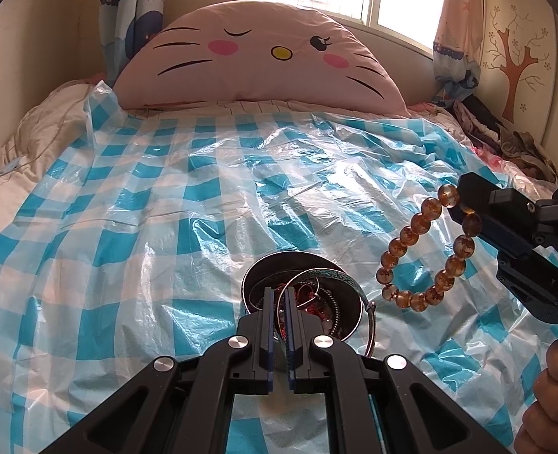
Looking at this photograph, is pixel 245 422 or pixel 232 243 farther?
pixel 232 243

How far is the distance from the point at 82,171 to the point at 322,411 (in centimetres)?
52.4

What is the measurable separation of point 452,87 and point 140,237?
5.353ft

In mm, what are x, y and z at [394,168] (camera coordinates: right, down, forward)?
(275, -141, 512)

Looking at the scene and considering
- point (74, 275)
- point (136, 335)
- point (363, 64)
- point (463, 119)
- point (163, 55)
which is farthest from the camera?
point (463, 119)

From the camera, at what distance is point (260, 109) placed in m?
0.70

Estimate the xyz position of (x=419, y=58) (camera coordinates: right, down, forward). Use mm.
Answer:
(778, -938, 901)

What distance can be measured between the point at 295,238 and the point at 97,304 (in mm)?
235

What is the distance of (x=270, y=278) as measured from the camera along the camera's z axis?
8.10 inches

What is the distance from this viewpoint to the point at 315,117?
0.68 m

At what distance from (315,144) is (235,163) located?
0.20m

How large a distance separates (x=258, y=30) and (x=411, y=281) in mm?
850

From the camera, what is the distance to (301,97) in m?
0.74

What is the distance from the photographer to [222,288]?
0.22m

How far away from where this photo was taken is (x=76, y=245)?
211mm

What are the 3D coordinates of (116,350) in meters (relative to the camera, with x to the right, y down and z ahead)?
(-0.134, 0.100, 0.144)

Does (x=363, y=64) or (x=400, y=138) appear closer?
(x=400, y=138)

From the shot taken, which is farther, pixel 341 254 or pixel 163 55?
pixel 163 55

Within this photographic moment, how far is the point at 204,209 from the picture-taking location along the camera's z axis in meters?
0.30

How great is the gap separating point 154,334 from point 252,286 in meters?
0.09

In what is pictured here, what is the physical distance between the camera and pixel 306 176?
403 millimetres

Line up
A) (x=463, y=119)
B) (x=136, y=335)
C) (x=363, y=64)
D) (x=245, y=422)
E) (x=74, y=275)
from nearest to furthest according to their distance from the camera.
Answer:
(x=245, y=422) → (x=136, y=335) → (x=74, y=275) → (x=363, y=64) → (x=463, y=119)

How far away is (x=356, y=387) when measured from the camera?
0.180 ft
